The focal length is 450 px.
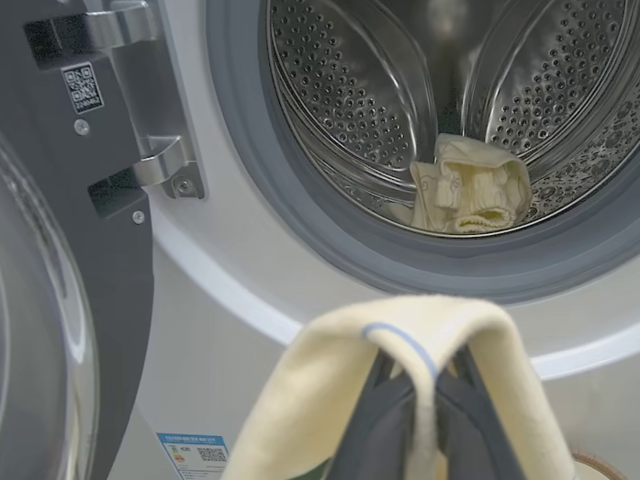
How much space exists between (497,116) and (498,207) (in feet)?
0.802

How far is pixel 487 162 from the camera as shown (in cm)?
40.0

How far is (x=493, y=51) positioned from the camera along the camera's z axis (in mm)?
541

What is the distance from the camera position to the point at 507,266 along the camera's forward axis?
0.338 metres

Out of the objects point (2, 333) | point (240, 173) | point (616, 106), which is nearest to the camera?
point (2, 333)

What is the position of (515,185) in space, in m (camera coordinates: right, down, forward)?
(0.186, -0.053, 0.408)

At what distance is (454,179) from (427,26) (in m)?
0.240

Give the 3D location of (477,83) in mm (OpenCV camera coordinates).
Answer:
(202, -205, 567)

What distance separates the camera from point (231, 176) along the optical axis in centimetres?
29.4

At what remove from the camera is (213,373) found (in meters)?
0.386

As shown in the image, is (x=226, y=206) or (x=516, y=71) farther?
(x=516, y=71)

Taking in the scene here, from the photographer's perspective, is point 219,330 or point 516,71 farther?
point 516,71

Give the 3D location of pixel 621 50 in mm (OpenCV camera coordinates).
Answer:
(378, -246, 512)

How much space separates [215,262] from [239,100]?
0.387 ft

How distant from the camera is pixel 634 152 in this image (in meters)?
0.318

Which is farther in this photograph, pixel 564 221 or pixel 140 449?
pixel 140 449

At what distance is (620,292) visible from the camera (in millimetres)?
316

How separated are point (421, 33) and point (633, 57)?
0.271 m

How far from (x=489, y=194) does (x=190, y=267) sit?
26.1cm

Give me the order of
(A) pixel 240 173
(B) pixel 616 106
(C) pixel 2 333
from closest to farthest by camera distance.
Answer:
(C) pixel 2 333, (A) pixel 240 173, (B) pixel 616 106

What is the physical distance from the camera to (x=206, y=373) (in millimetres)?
386

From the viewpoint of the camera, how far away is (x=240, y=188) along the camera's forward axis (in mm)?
299

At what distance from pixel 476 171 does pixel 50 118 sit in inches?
12.42
